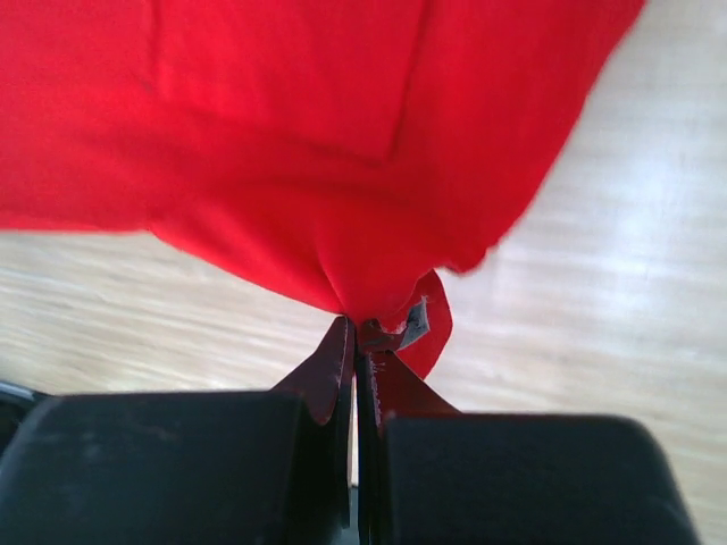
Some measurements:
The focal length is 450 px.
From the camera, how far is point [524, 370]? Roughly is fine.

11 in.

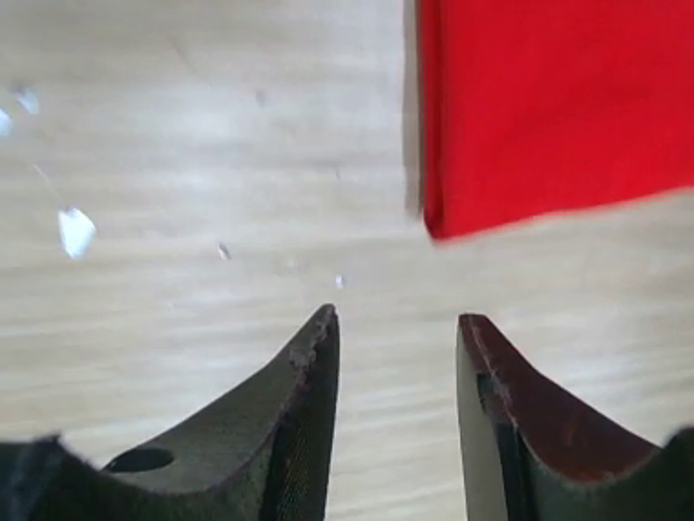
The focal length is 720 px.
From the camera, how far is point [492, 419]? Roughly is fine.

3 in.

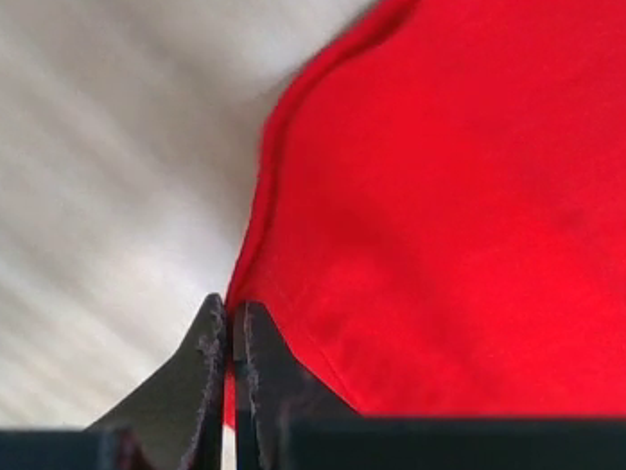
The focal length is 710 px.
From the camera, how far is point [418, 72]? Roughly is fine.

7 in.

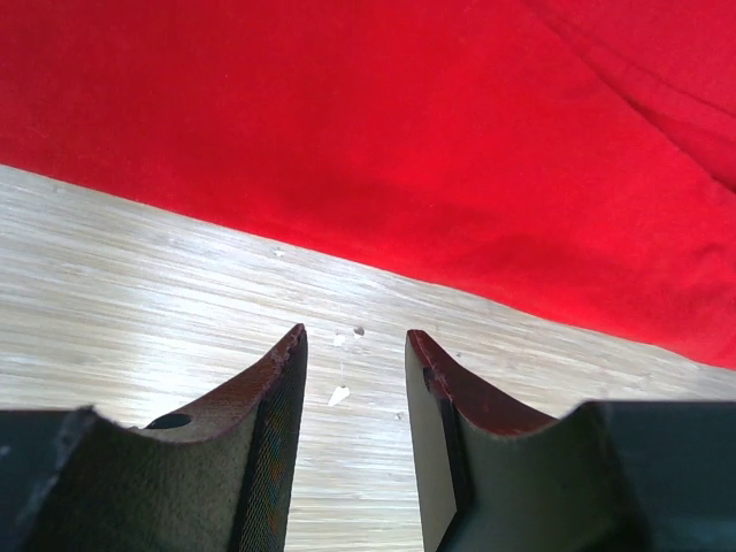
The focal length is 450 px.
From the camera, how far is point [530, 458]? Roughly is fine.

2 in.

